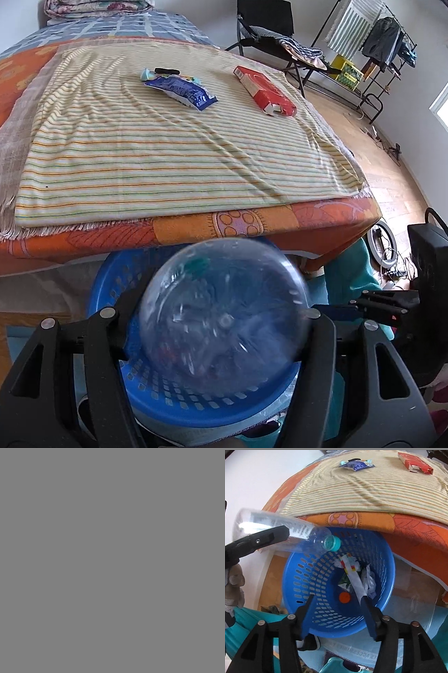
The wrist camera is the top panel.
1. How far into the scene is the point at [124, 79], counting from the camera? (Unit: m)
Roughly 0.244 meters from the viewpoint.
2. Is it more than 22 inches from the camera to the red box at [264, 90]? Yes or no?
No.
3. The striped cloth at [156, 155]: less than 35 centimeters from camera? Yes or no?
Yes.
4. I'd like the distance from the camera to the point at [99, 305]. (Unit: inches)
Roughly 6.8 inches from the viewpoint.
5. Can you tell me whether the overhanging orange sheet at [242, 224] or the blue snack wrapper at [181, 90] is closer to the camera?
The overhanging orange sheet is closer.
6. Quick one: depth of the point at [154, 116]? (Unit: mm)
222 millimeters from the camera.
